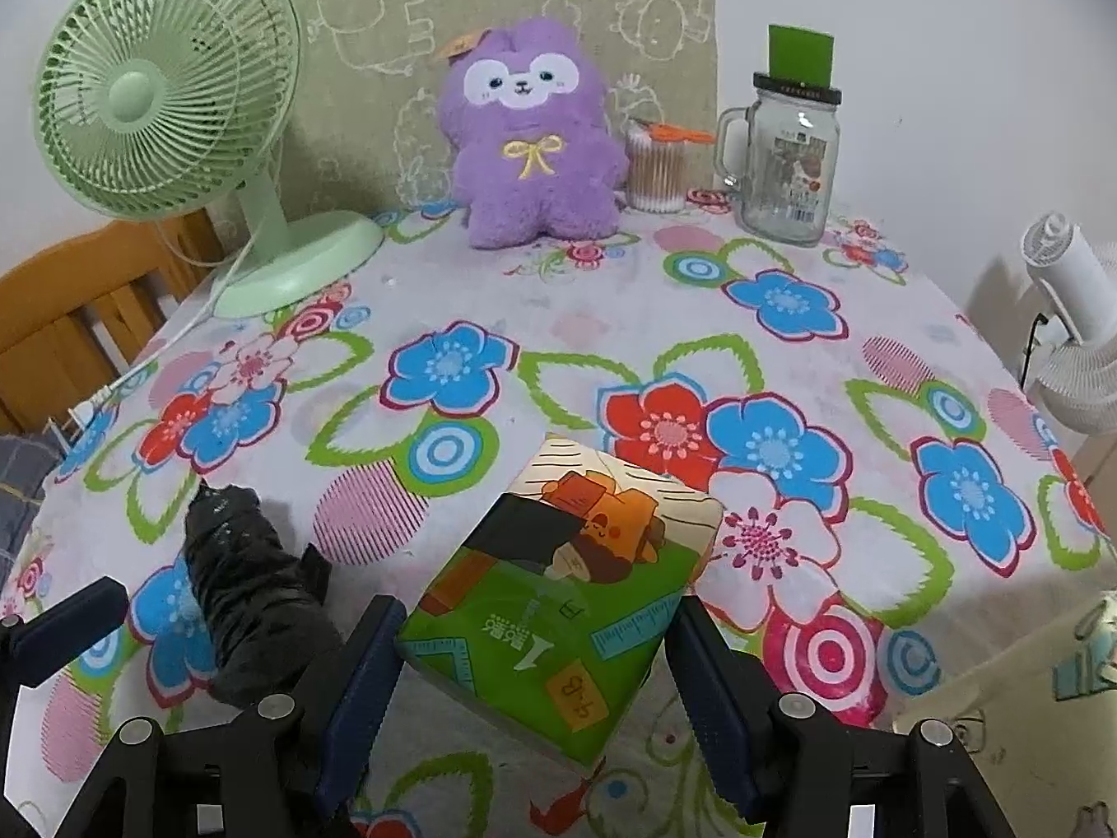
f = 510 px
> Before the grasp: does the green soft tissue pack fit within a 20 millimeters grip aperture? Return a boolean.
false
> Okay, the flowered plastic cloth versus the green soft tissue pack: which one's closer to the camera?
green soft tissue pack
